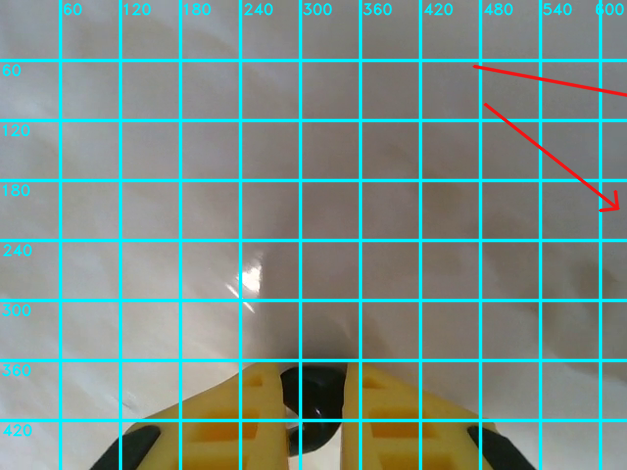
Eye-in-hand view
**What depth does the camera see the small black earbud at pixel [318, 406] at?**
Close to 3.5 in.

